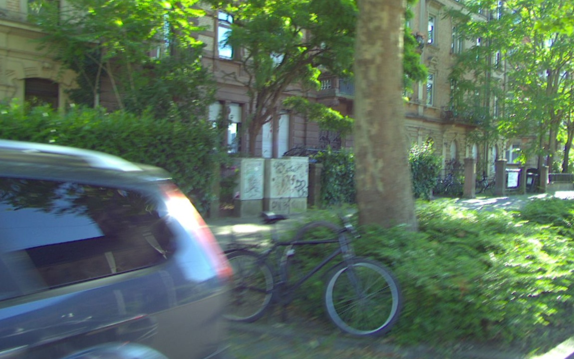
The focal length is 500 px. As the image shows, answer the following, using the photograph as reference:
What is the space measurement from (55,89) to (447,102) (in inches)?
1071

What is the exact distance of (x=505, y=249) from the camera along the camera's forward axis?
16.9ft

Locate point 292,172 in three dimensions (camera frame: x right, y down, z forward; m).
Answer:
(0.12, -0.20, 13.27)

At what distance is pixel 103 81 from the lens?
1547 cm

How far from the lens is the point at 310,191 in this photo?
14.7m

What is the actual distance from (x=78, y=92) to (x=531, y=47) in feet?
84.1

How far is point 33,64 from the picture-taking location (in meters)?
13.9

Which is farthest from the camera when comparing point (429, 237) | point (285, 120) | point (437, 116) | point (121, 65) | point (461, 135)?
point (461, 135)

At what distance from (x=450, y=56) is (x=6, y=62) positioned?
29.2m

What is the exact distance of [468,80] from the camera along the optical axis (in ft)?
105

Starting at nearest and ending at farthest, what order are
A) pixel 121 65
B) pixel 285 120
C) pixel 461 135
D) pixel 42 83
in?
pixel 121 65 < pixel 42 83 < pixel 285 120 < pixel 461 135

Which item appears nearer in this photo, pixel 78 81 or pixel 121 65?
pixel 121 65

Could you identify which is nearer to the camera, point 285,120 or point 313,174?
point 313,174

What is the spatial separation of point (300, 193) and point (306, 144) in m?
6.82

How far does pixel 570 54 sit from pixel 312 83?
21.5 meters

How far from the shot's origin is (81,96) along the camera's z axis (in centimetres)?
1497

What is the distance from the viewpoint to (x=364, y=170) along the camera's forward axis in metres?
5.85

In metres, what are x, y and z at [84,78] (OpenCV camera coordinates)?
(-6.45, -3.09, 15.04)

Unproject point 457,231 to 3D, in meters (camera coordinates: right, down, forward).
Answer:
(1.90, 0.57, 5.97)

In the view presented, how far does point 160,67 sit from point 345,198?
7.01 m

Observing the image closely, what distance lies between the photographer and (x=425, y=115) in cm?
3161

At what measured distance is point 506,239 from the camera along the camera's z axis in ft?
17.4
